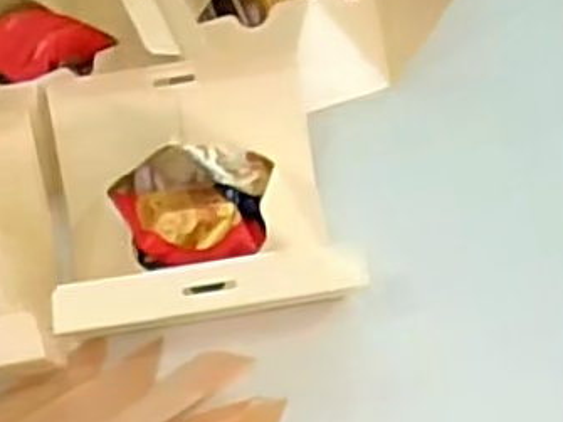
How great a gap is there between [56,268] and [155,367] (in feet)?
0.28

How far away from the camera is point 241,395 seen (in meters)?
0.47

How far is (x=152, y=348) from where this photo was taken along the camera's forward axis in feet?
1.61

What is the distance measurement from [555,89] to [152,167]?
0.748ft

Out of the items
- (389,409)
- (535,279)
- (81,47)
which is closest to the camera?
(389,409)

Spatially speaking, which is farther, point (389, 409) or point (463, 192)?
point (463, 192)

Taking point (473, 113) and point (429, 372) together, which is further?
point (473, 113)

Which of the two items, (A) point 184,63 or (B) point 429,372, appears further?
(A) point 184,63

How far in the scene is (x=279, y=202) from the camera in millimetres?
486

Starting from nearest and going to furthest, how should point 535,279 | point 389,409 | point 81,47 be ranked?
1. point 389,409
2. point 535,279
3. point 81,47

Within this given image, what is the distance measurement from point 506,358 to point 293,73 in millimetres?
176

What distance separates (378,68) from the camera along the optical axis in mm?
597

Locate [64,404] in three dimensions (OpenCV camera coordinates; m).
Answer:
(-0.096, 0.086, 0.473)

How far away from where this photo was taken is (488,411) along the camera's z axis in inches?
18.46

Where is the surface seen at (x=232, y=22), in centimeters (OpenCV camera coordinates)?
(-2.6, -10.2, 58.5)

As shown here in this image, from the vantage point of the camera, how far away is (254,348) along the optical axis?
1.598 feet

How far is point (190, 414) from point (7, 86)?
193 millimetres

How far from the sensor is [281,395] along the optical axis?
1.557 ft

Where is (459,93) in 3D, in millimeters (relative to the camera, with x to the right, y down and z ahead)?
(96, -64, 593)

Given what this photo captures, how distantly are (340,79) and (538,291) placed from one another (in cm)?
15.3

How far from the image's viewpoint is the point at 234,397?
18.63 inches

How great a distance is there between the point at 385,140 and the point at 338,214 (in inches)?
2.35

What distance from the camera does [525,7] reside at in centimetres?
63.1
